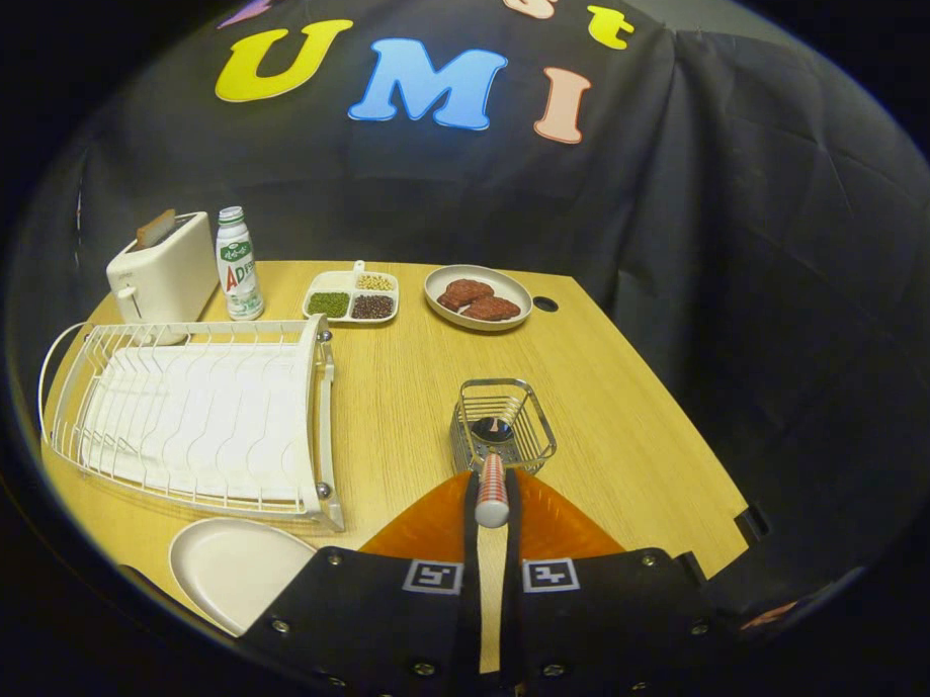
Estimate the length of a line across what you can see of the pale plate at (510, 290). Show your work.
Real size ≈ 21.0 cm
Edges: (424, 284), (531, 311)
Apparent size = √((531 - 424)² + (311 - 284)²) = 110 px
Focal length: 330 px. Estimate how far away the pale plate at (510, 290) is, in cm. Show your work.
Depth = focal length × real size / apparent size = 330 × 21.0 / 110 = 63.0 cm
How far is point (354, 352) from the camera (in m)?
0.441
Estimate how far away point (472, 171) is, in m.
0.744
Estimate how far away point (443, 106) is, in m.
0.594
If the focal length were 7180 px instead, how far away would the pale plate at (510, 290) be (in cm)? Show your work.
Depth = focal length × real size / apparent size = 7180 × 21.0 / 110 = 1370.7 cm
